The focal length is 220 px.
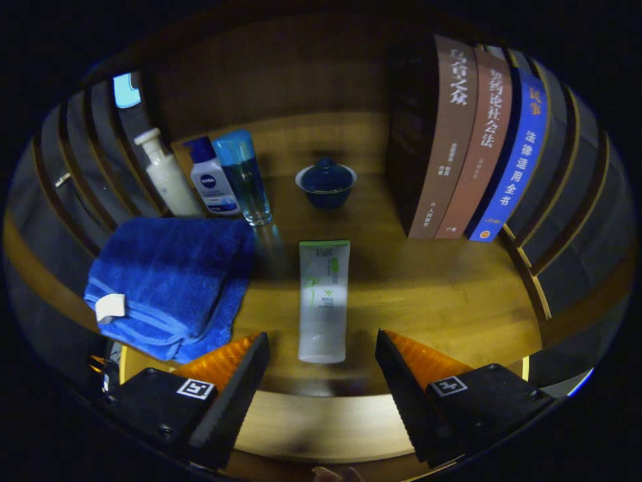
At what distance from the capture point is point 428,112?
135mm

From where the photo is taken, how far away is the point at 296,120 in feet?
0.92

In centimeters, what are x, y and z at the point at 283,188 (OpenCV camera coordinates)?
(-5.9, -9.6, 33.5)

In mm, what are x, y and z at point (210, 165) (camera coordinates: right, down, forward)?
(-134, -107, 228)

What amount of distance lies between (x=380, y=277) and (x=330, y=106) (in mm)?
272

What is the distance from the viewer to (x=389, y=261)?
0.22m

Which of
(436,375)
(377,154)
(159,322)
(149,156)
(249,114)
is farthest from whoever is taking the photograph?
(377,154)

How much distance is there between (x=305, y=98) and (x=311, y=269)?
0.27 m

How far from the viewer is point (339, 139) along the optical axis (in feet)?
1.00

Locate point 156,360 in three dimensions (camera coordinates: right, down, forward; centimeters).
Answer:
(-17.3, 14.0, 14.3)

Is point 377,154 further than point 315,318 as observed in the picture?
Yes

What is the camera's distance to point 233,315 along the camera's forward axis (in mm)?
180

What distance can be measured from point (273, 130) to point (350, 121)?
119mm

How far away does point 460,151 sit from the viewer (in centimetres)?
14.2

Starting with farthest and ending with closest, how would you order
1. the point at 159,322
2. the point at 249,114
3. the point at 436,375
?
1. the point at 249,114
2. the point at 159,322
3. the point at 436,375

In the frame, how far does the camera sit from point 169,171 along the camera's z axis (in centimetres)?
21.5

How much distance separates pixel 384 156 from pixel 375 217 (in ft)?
0.46

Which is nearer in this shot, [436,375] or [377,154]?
[436,375]

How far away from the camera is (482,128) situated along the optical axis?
118mm

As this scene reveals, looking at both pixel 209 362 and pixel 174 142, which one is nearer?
pixel 209 362

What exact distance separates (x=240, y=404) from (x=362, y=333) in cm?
12.7

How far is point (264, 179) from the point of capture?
14.26 inches

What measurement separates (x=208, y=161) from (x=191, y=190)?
0.07 meters
